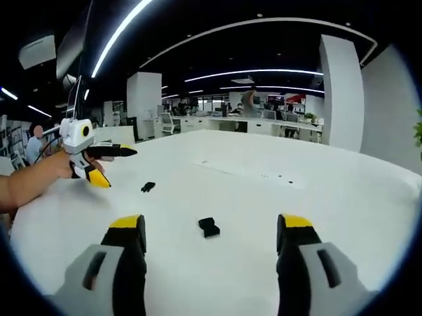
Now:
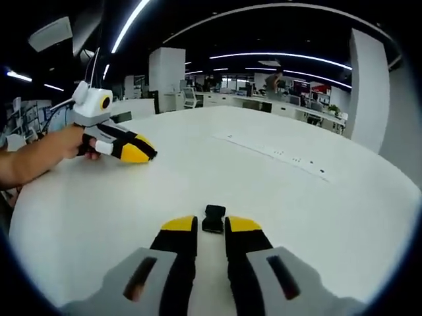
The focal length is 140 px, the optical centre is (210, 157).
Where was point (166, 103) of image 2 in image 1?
[145, 129]
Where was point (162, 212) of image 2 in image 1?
[155, 231]
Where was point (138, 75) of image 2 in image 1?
[116, 100]
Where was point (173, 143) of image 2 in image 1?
[156, 172]
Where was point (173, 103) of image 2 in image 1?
[152, 129]
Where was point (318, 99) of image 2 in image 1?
[293, 109]
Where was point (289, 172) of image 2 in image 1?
[260, 187]
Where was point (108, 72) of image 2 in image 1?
[88, 97]
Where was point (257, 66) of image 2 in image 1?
[231, 85]
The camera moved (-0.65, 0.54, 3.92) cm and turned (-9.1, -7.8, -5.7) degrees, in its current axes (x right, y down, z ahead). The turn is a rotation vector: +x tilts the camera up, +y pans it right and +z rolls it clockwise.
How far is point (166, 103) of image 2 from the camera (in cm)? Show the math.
Same point in image 1: (145, 129)
Lens distortion: too large to triangulate
Estimated depth ≈ 417.8 cm
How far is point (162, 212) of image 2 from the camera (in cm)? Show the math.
Same point in image 1: (155, 231)
Lens distortion: too large to triangulate
Estimated depth ≈ 13.5 cm
